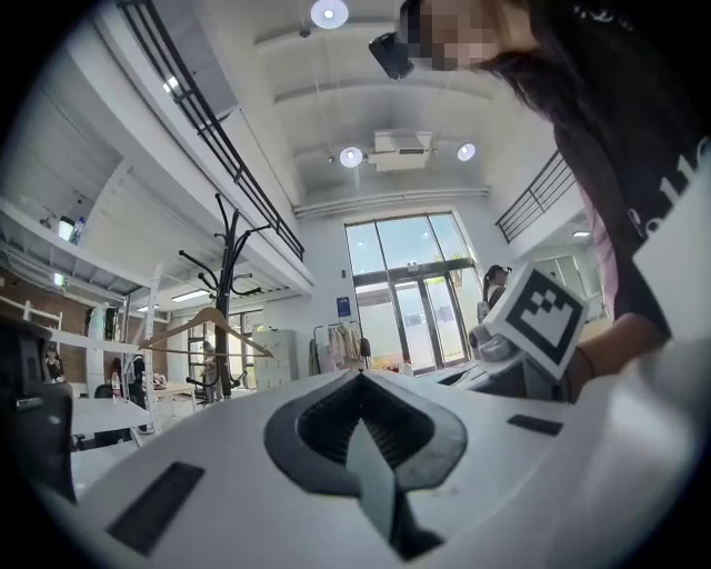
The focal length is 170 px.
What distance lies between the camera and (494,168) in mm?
3443

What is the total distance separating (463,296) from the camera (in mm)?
3856

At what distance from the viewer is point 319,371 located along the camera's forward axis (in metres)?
3.181

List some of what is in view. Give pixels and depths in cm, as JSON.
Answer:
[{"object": "rack", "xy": [223, 297], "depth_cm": 51.3}]

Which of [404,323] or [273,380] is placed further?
[404,323]

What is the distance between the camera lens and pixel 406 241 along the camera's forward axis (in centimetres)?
434.5

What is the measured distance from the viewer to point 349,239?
4.448m

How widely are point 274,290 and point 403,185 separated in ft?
14.780

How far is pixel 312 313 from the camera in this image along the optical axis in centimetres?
370.8

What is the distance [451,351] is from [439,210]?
393.8 centimetres

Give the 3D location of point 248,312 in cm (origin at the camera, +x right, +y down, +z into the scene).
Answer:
(-289.8, 72.9, 399.6)

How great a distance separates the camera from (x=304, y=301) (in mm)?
3808

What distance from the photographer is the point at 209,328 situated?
3.625 m

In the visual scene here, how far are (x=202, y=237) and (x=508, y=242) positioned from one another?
6879 millimetres

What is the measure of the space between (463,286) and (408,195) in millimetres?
2849

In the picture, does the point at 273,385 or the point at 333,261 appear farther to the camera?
the point at 333,261

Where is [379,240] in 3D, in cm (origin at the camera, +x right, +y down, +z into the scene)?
(59.8, -120.7, 438.6)
